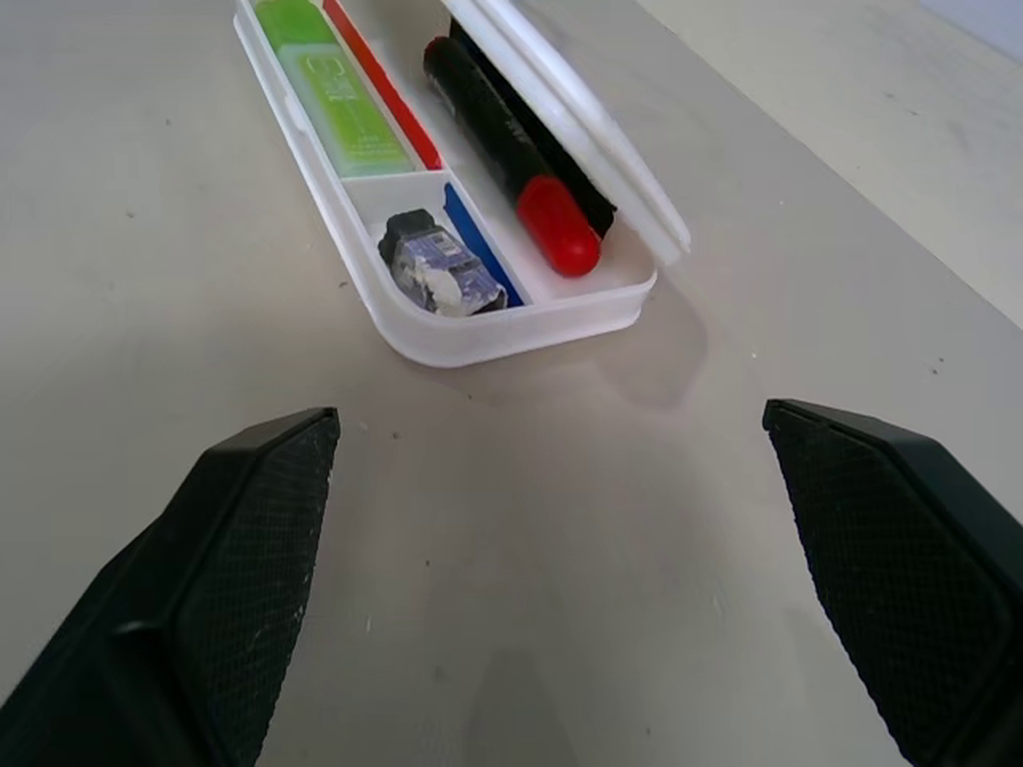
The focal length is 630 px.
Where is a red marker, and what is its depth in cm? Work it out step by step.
Location: (549, 211)
Endpoints: (491, 169), (533, 142)
Apparent size = sqrt((533 - 491)**2 + (169 - 142)**2) = 50 px
Physical size ~ 1.7 cm
Depth = focal length * physical size / apparent size = 630 * 1.7 / 50 = 21.4 cm
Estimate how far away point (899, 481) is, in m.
0.07
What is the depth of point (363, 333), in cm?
17.6
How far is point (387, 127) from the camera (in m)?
0.21
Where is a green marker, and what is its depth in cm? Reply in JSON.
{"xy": [360, 143], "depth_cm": 19.8}
